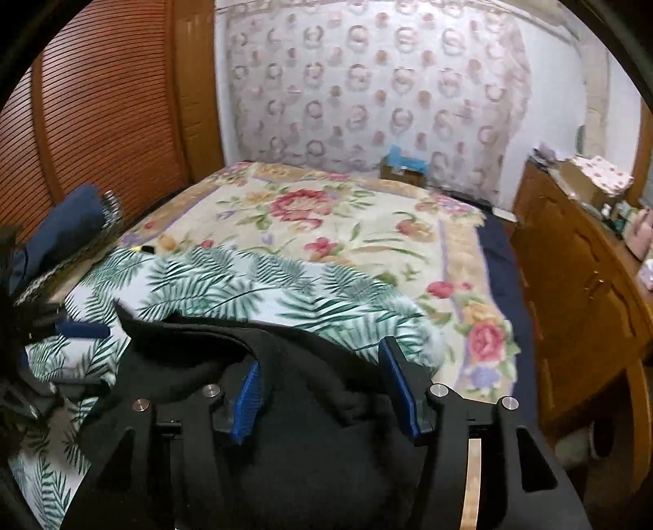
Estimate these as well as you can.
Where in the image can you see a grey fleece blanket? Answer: This image doesn't seem to have a grey fleece blanket in it.
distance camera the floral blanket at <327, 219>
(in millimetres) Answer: I'd say 889 millimetres.
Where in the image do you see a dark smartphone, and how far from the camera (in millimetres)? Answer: I don't see the dark smartphone anywhere in the frame.
